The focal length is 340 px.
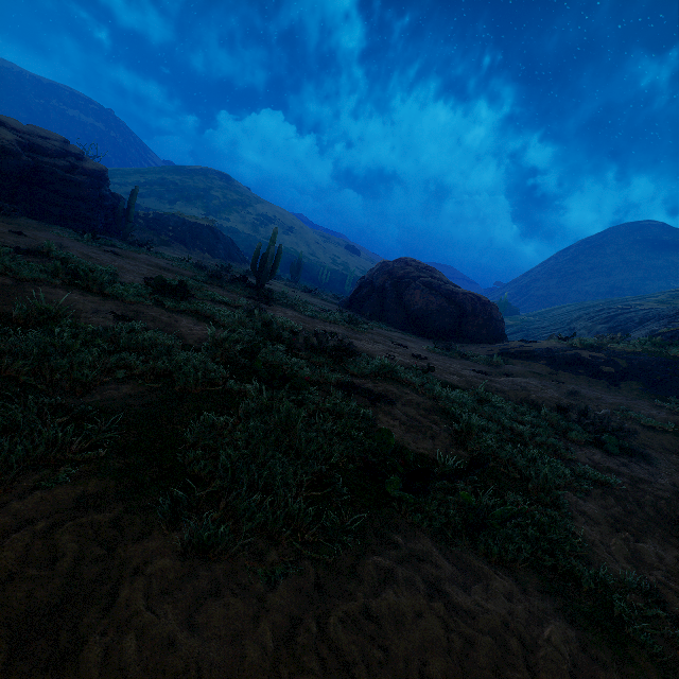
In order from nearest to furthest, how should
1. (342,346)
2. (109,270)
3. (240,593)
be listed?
(240,593), (342,346), (109,270)

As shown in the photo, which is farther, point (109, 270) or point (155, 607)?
point (109, 270)

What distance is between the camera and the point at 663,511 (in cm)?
452

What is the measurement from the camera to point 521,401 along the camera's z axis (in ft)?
28.8

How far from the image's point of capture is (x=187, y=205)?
63.5 meters

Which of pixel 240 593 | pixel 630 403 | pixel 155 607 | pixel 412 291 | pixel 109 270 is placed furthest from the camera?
pixel 412 291

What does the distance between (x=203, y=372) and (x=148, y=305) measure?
371 cm

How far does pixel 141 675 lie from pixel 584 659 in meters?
2.26

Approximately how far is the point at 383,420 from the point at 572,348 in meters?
14.6

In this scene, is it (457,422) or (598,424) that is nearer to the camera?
(457,422)

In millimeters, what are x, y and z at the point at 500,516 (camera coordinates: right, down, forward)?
(1268, 1393, 2678)

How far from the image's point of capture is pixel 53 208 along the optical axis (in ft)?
57.1

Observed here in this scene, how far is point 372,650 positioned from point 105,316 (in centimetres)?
561

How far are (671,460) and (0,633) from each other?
33.4ft

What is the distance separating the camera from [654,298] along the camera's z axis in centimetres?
4306

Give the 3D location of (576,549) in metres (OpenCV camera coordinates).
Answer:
(2.01, 1.78, 2.88)

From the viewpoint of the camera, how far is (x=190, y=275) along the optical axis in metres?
13.9

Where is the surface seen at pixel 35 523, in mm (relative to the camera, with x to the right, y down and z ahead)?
(-1497, 906, 1672)

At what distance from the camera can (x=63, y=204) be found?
18000 millimetres

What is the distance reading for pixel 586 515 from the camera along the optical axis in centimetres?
370

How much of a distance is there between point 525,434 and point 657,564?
2.78 m

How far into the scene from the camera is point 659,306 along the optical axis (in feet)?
118

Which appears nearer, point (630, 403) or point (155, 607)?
point (155, 607)
